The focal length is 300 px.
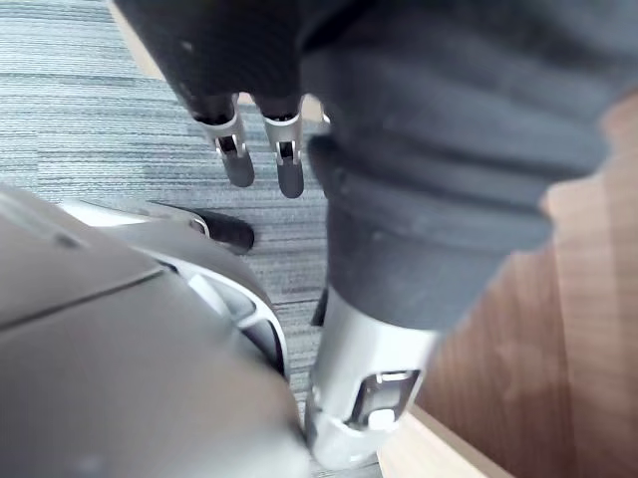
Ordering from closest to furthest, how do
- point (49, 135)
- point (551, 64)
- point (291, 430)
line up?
point (551, 64) < point (291, 430) < point (49, 135)

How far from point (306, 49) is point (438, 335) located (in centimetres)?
4.5

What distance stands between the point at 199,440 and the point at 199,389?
0.011m

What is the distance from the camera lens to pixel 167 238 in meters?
0.076

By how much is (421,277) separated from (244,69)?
5.0 cm

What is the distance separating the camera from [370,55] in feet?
0.108

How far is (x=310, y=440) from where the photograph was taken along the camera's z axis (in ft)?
0.229

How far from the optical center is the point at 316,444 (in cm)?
6.6

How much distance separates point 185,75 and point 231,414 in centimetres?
7.7

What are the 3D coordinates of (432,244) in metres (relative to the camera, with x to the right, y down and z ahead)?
(0.013, 0.000, 0.039)

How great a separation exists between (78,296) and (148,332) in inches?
0.59

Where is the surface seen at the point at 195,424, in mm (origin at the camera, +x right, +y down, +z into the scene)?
(-28, 38, 65)

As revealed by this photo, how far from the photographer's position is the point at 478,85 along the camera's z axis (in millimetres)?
32

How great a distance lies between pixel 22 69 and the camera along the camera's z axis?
1.534 feet

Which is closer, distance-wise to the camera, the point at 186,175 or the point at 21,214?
the point at 21,214

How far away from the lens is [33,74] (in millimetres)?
472

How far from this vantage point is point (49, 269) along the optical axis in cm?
6.4

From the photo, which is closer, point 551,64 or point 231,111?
point 551,64

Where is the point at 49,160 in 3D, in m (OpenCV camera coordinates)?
(-0.440, -0.134, 0.474)

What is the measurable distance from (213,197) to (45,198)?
248mm

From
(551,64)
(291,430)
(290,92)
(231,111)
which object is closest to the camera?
(551,64)

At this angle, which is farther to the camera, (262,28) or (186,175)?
(186,175)

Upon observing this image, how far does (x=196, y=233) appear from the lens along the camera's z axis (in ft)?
0.283
